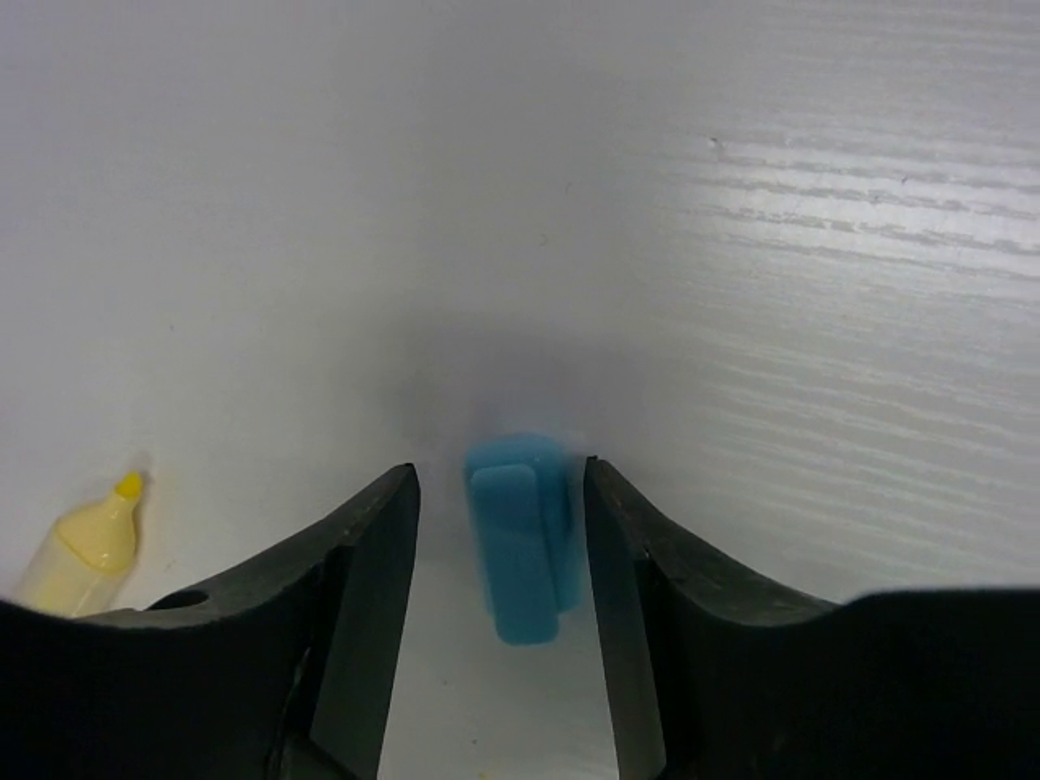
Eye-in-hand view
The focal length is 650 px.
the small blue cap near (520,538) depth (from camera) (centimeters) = 14
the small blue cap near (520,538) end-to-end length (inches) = 2
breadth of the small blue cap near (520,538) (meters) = 0.02
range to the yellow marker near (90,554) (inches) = 7
